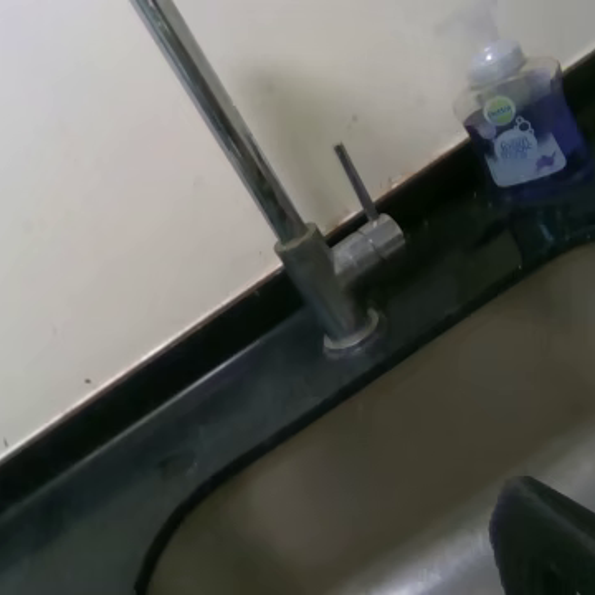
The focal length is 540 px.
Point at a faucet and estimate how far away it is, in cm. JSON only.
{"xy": [326, 270], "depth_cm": 39.2}
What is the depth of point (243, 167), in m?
0.38
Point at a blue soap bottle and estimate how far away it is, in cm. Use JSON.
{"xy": [514, 113], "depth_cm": 41.4}
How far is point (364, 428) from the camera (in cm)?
38.4
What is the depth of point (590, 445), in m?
0.41
